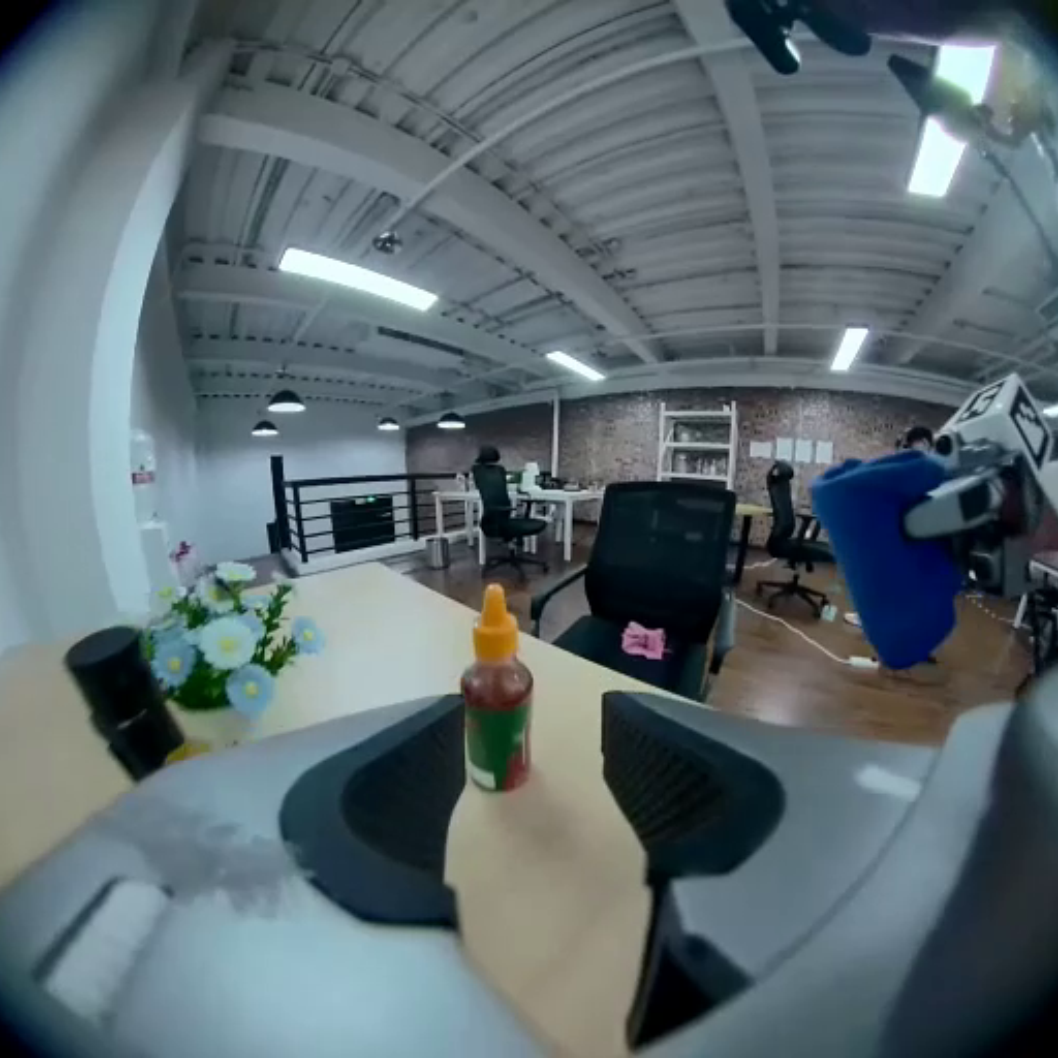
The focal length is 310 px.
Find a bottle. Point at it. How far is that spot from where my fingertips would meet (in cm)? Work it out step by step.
Where the fingertips would meet: at (543, 678), depth ≈ 11.0 cm
Bottle: at (496, 705), depth ≈ 20.4 cm
Ahead = object depth - fingertip depth = 20.4 - 11.0 = 9.4 cm
Right of the fingertips ≈ -2.6 cm
Down from the fingertips ≈ 6.7 cm
Distance = sqrt(ahead^2 + right^2 + down^2) = sqrt(9.4^2 + (-2.6)^2 + 6.7^2) = 11.8 cm
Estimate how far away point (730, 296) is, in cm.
238.7
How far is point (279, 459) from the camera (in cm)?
327.5
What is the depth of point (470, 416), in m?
6.061
